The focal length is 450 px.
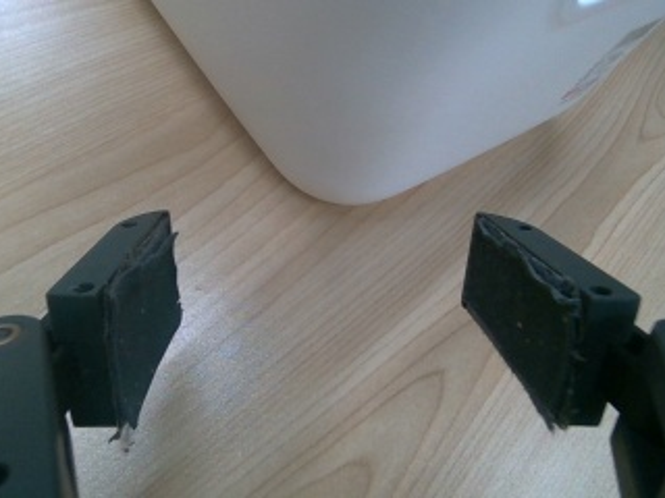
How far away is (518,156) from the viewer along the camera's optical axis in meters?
0.218

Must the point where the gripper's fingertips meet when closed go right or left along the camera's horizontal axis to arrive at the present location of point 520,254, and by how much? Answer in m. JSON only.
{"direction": "right", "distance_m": 0.041}

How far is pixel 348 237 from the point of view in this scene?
0.171 m

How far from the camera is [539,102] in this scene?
17.5 centimetres

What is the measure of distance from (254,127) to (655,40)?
0.283 m

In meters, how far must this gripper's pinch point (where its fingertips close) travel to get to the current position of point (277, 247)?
0.055

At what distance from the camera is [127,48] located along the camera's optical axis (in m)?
0.186

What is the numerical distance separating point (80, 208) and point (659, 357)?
15.8 cm

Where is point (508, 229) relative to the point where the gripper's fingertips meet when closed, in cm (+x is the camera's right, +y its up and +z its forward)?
(4.2, 0.0, -0.9)

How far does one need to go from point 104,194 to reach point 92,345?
0.099m

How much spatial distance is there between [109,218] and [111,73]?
70 mm

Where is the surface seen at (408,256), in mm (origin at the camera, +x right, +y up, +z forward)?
(28, -3, 174)

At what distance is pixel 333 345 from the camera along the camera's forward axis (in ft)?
0.490

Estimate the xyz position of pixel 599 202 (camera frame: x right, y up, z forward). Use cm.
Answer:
(12.1, 2.1, 21.6)

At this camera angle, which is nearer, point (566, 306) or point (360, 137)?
point (566, 306)

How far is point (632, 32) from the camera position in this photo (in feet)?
0.548

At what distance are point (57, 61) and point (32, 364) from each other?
16.3cm

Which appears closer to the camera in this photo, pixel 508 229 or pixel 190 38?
pixel 508 229

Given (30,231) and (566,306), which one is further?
(30,231)

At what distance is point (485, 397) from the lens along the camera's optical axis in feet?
0.509

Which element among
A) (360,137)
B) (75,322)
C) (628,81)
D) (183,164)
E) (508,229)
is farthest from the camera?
(628,81)

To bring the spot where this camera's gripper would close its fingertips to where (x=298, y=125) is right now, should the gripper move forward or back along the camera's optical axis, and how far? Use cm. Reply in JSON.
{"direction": "forward", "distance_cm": 3.4}

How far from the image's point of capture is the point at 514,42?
0.115 metres

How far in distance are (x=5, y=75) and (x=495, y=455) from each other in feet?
0.732

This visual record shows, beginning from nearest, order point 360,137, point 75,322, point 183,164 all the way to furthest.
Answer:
1. point 75,322
2. point 360,137
3. point 183,164

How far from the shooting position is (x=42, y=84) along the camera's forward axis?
16.6 cm

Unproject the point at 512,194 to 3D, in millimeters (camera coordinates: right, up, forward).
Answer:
(78, 24, 205)
